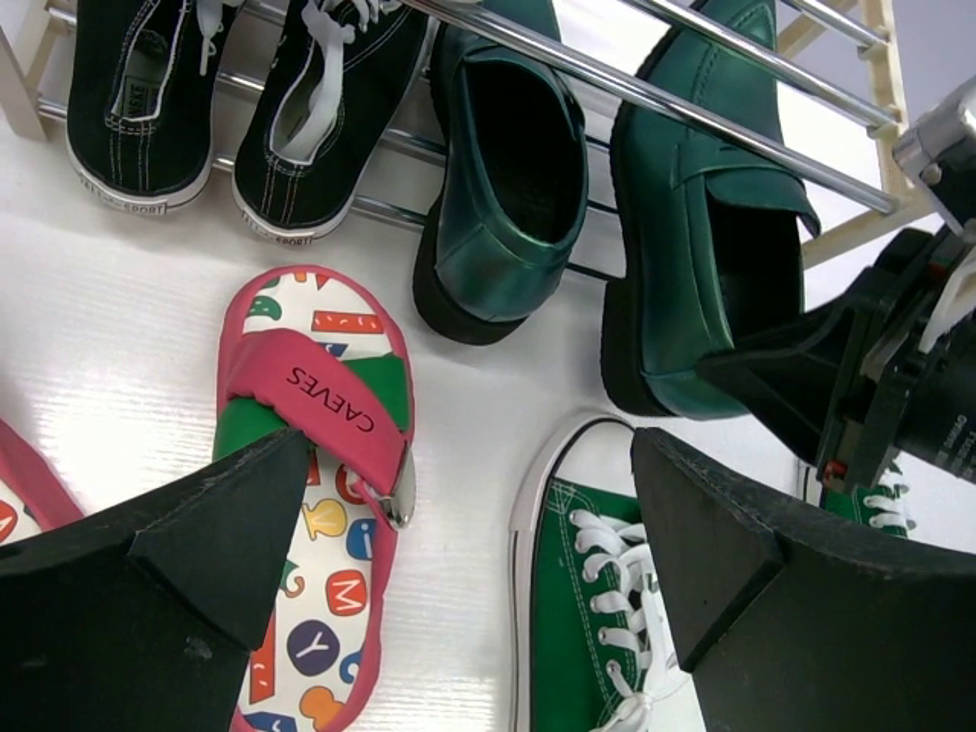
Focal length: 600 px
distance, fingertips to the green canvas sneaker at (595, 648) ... 24.2 cm
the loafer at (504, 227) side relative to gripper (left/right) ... right
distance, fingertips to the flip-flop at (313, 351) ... 16.3 cm
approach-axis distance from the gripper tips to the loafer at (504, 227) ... 15.5 cm
